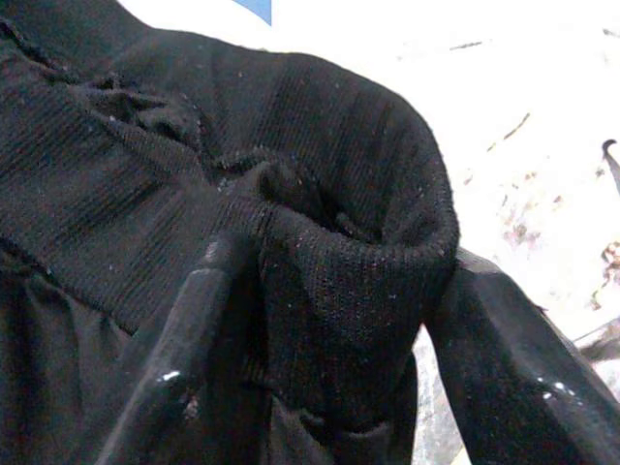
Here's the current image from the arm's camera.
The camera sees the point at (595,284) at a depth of 71.5 cm.
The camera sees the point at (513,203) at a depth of 79.1 cm.
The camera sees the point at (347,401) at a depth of 9.1 cm.
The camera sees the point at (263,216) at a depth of 9.4 cm.
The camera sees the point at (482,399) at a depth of 6.6 cm.
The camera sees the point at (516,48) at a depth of 97.0 cm.
